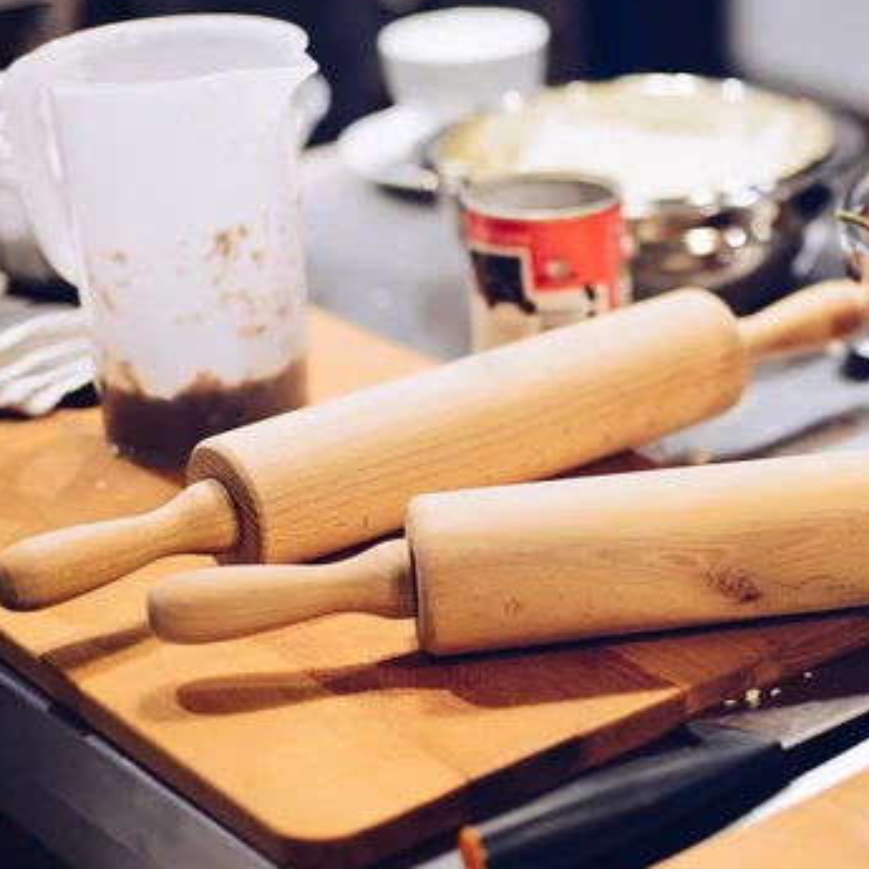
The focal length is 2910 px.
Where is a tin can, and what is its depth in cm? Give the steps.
Pixel: (542, 255)
Edges: (472, 321), (613, 187)
Size in the image = √((613 − 472)² + (321 − 187)²) = 195 px
Actual size ≈ 9.1 cm
Depth = focal length × actual size / size in the image = 2910 × 9.1 / 195 = 135.8 cm
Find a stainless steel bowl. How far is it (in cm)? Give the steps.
Pixel: (688, 217)
Edges: (442, 132), (829, 202)
Size in the image = √((829 − 442)² + (202 − 132)²) = 393 px
Actual size ≈ 20.3 cm
Depth = focal length × actual size / size in the image = 2910 × 20.3 / 393 = 150.3 cm
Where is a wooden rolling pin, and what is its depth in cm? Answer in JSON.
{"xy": [724, 542], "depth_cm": 114.2}
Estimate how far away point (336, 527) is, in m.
1.217
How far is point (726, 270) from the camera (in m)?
1.482
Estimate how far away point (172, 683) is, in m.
1.137
